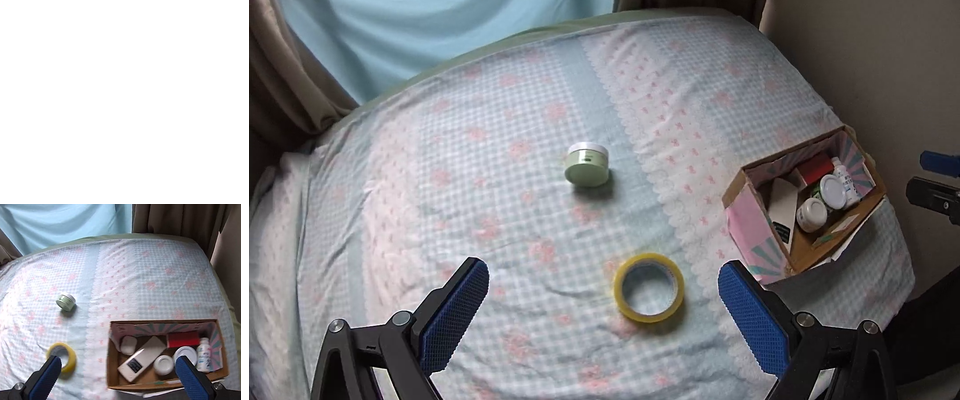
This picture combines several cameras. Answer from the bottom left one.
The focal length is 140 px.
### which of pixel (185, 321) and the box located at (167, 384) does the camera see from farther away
pixel (185, 321)

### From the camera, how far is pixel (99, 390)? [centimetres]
approximately 33.2 cm

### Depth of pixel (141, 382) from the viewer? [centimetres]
approximately 33.4 cm

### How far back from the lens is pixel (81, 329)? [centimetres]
approximately 45.1 cm

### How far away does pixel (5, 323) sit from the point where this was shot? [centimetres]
approximately 49.2 cm

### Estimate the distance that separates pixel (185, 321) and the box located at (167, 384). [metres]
approximately 0.171 m

